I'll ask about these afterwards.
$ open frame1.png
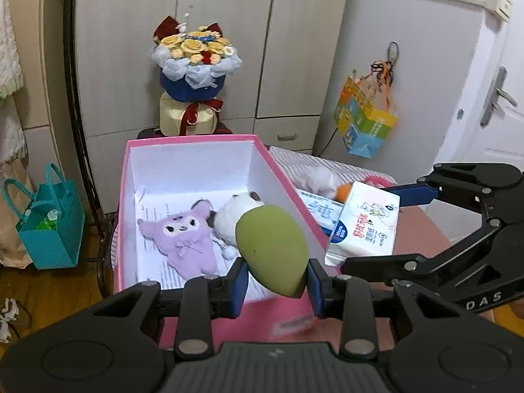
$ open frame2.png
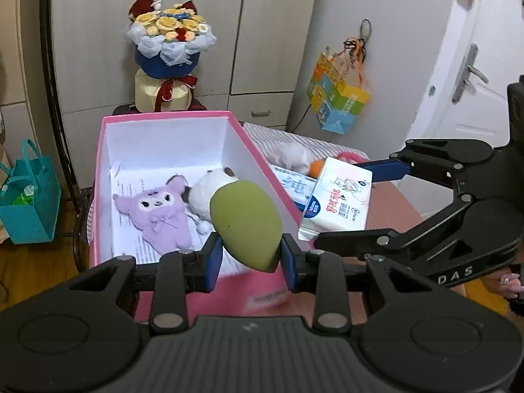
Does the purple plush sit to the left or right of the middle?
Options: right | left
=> left
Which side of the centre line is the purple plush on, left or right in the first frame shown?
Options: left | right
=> left
